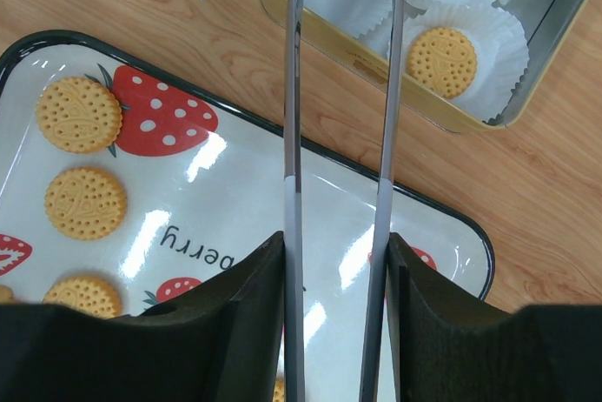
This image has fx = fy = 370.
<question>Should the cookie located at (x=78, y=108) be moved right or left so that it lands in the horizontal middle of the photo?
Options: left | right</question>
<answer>right</answer>
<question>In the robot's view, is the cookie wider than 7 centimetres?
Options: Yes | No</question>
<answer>No</answer>
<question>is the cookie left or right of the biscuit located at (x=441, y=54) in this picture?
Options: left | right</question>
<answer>left</answer>
